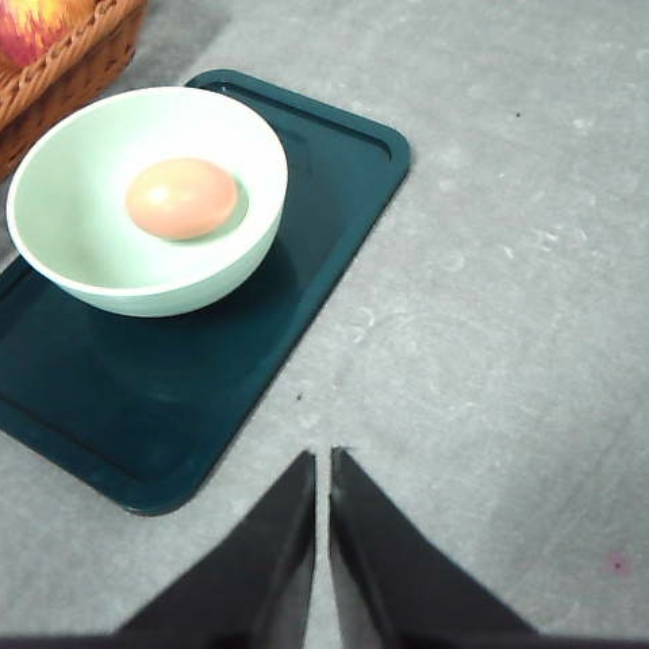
Is the green bowl at <81, 258> too wide for gripper fingers that max out at 98 millimetres?
yes
what's the camera-frame offset from the tray at <217, 392> to the green bowl at <81, 258> (left/right, up/down, forward/back)? Roughly is fine.
left by 74 millimetres; up by 69 millimetres; forward by 18 millimetres
Tell me whether the tan egg is left or right of the green bowl at <81, 258> in the image.
right
in the photo, does the tray at <217, 392> have to go down or up to get to the tan egg?
up
